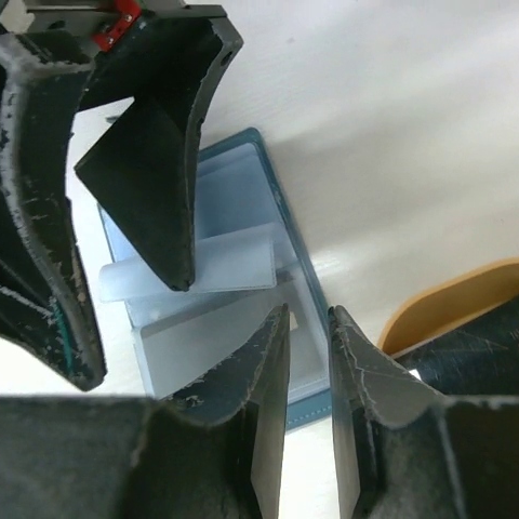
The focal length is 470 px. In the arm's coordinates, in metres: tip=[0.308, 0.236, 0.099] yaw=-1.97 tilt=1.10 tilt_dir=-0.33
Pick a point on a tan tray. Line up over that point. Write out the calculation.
Tan tray: pixel (475, 292)
Spot straight below the gripper: (334, 330)
Gap right in the picture ≈ 0.064 m
Gap up in the picture ≈ 0.013 m
Picture right, in the arm's axes = (cos(yaw), sin(yaw)) = (cos(-1.97), sin(-1.97)) = (-0.389, -0.921)
Picture up, in the arm's axes = (-sin(yaw), cos(yaw)) = (0.921, -0.389)
Move = gap right × picture right + gap up × picture up = 0.064 × (-0.389, -0.921) + 0.013 × (0.921, -0.389) = (-0.013, -0.064) m
New position = tip + move = (0.308, 0.236) + (-0.013, -0.064) = (0.295, 0.172) m
Length of the move = √((-0.013)² + (-0.064)²) = 0.065 m
Lined up before the move (within 0.02 m)? 0.065 ≥ 0.02, so no
